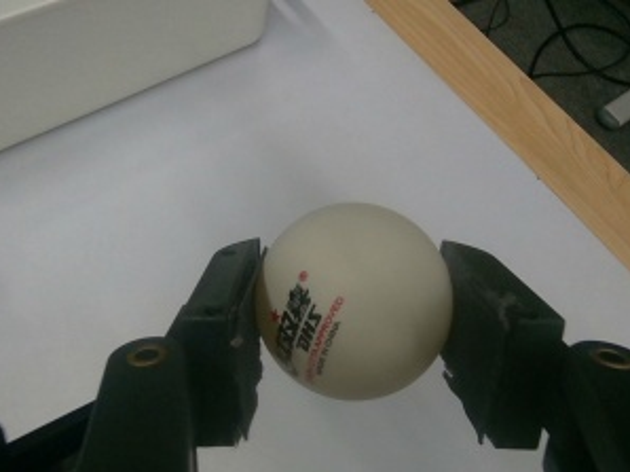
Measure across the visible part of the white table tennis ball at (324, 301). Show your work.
True size ≈ 3.8 cm
Edge pixels: (256, 301), (451, 301)
Size in pixels = 451 - 256 = 195 px
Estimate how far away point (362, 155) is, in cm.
34.3
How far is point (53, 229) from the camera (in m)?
0.288
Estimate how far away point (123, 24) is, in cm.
27.0
